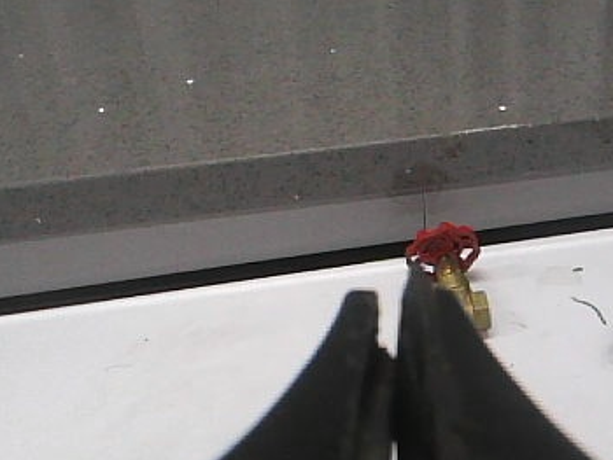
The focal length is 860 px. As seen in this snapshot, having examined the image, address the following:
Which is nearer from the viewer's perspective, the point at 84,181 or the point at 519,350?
the point at 519,350

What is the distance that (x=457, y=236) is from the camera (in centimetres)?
56.5

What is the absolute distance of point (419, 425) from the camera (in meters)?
0.095

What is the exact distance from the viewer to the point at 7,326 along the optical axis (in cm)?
61.1

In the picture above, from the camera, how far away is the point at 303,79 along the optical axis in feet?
2.281

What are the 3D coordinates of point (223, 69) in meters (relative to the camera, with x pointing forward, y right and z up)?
(0.733, -0.071, 0.137)

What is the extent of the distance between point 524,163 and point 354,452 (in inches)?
21.18

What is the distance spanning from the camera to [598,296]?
0.559 m

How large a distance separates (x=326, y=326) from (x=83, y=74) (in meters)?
0.339

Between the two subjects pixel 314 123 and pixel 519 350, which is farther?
pixel 314 123

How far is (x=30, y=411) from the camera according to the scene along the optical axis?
53.4 cm

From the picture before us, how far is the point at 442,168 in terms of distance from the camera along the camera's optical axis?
59.2 centimetres

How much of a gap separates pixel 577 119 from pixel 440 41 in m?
0.202

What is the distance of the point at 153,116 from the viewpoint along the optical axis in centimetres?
65.7

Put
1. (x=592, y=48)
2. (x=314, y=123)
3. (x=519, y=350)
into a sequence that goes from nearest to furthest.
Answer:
(x=519, y=350) → (x=314, y=123) → (x=592, y=48)

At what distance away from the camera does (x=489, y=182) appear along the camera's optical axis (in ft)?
1.976

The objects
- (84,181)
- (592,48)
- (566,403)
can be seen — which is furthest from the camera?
(592,48)

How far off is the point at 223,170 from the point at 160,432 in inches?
6.79

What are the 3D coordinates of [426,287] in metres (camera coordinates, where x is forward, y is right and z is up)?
(0.120, 0.017, -0.008)

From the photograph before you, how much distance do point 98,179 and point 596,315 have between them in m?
0.335

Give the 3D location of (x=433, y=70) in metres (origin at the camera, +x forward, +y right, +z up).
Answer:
(0.682, 0.102, 0.129)

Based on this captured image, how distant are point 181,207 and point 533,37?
0.347 metres
